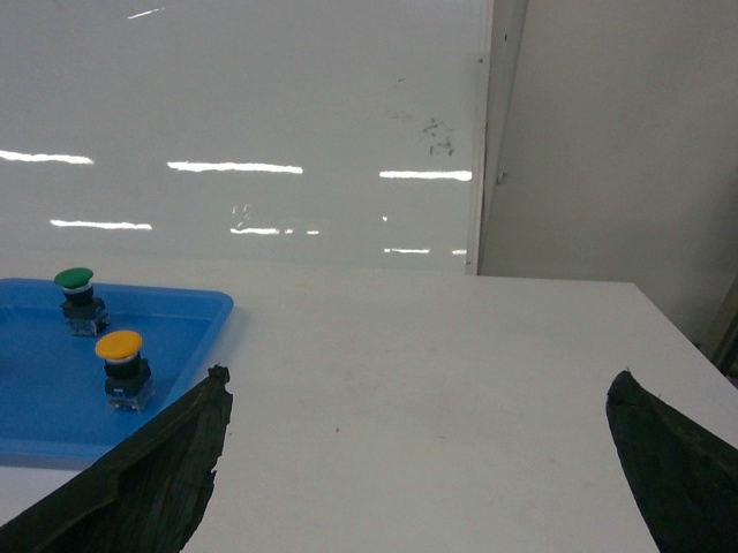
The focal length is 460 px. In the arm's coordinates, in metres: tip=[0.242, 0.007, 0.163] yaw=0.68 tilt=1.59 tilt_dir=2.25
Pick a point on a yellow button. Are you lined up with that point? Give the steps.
Yellow button: pixel (119, 345)
Spot straight below the gripper: below the picture
Error right in the picture ≈ -0.237 m
Error up in the picture ≈ 0.251 m
Picture right, in the arm's axes = (cos(yaw), sin(yaw)) = (cos(0.68), sin(0.68)) = (0.778, 0.629)
Picture up, in the arm's axes = (-sin(yaw), cos(yaw)) = (-0.629, 0.778)
Move = error right * picture right + error up * picture up = -0.237 * (0.778, 0.629) + 0.251 * (-0.629, 0.778) = (-0.342, 0.046) m
Target = tip + move = (0.242, 0.007) + (-0.342, 0.046) = (-0.100, 0.053) m
Distance to move = sqrt((-0.342)^2 + 0.046^2) = 0.345 m
Lined up (within 0.02 m)? 0.345 >= 0.02, so no
